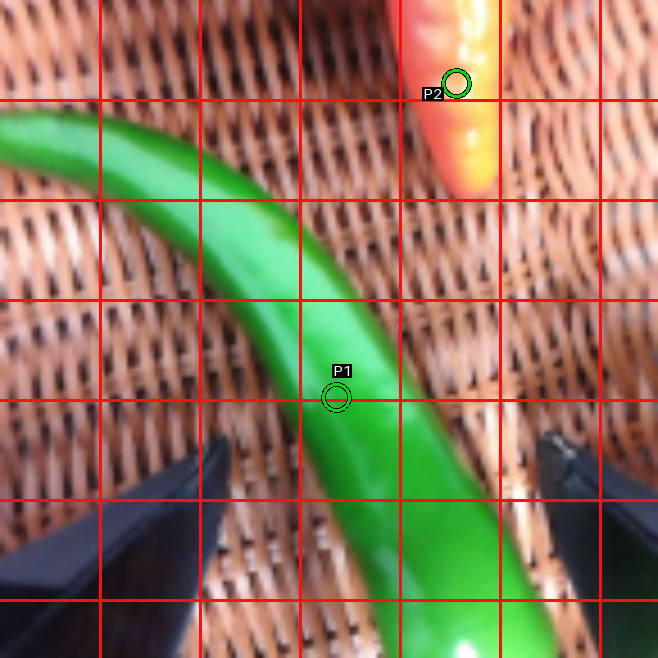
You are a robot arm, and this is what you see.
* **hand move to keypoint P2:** Right 15mm, up 74mm, forward 23mm.
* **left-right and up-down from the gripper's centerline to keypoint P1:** Left 9mm, up 20mm.
